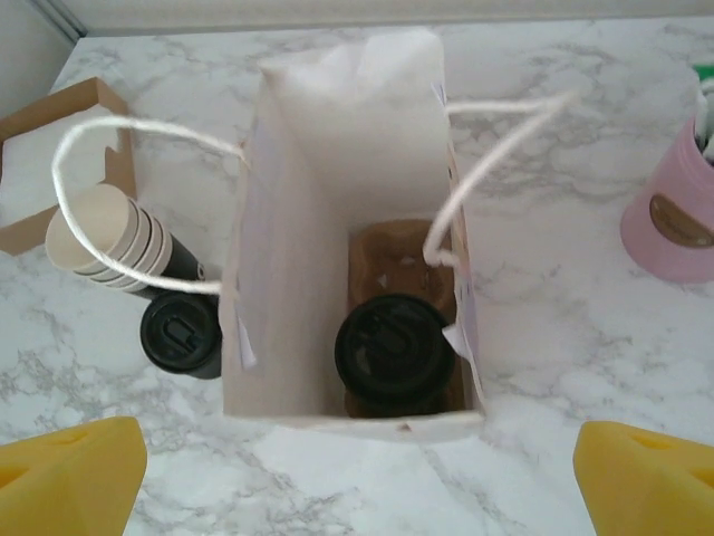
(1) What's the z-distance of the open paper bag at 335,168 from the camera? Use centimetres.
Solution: 36.2
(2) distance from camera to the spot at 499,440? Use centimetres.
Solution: 40.2
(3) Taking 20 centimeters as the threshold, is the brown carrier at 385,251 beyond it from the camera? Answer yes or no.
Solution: Yes.
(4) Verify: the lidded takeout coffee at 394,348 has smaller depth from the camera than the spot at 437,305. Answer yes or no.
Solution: Yes.
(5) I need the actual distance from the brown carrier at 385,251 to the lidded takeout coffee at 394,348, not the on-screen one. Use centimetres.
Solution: 18.1
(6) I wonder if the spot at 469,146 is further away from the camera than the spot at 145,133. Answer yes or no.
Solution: No.
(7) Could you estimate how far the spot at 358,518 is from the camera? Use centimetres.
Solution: 40.5
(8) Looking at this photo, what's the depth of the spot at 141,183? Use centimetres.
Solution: 62.5
